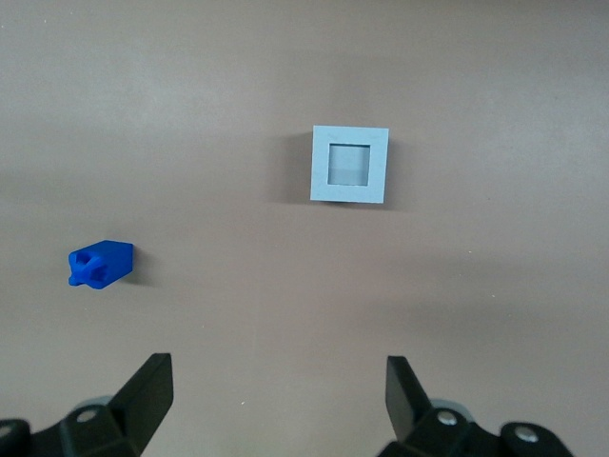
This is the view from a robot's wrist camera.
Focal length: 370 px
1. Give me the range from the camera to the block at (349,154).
About 45.6 centimeters.
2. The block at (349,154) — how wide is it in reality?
About 8.9 centimeters.
